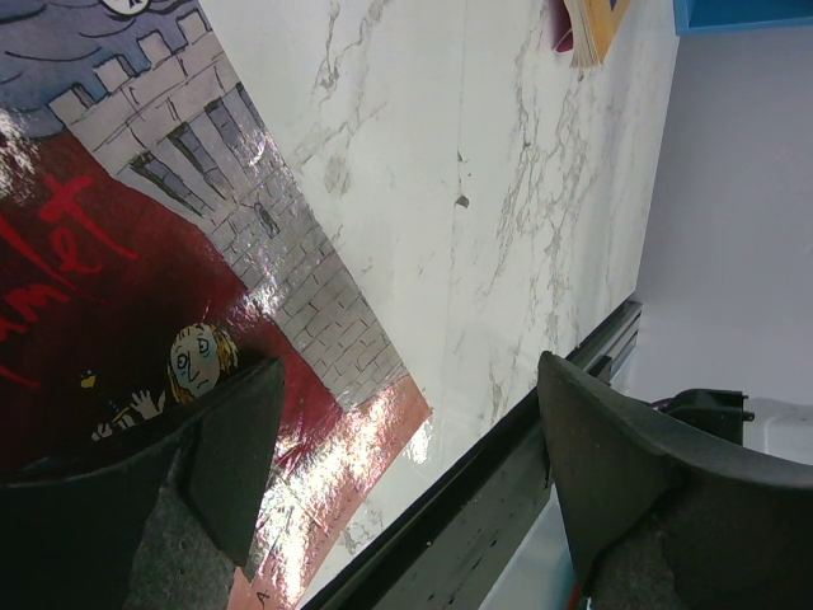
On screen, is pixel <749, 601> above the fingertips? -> no
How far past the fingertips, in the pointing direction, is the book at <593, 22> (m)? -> 0.210 m
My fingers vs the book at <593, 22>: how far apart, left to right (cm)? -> right by 10.0 cm
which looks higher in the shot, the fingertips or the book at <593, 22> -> the book at <593, 22>
